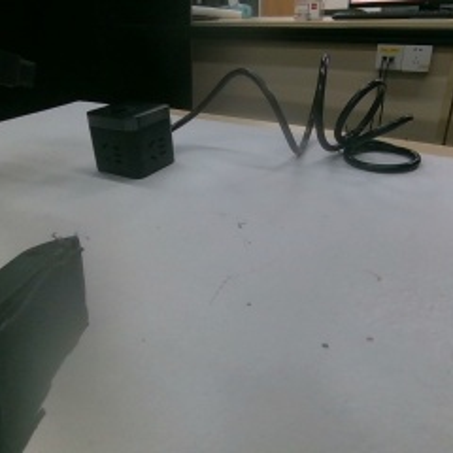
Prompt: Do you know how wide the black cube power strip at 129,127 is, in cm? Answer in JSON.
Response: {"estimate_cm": 7.1}

